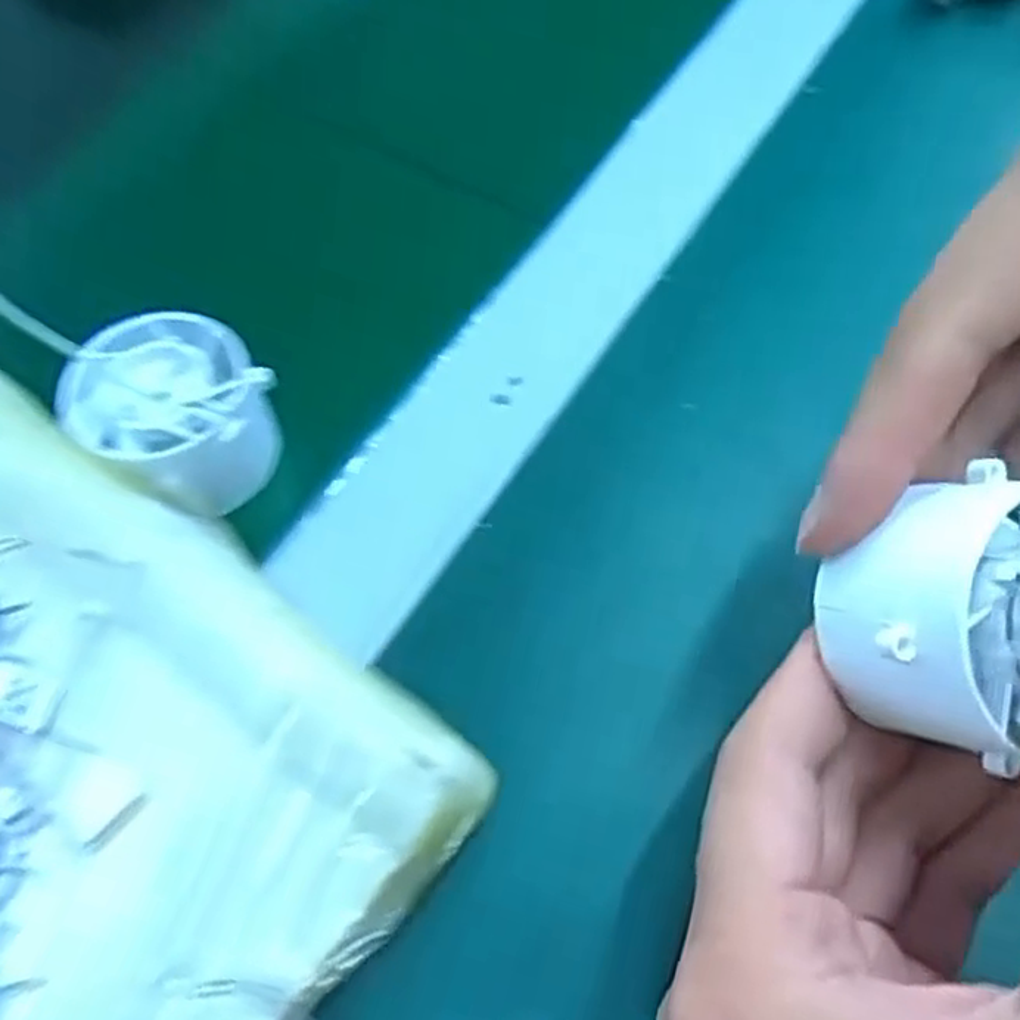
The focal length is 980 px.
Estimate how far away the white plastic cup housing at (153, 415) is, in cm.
28.1
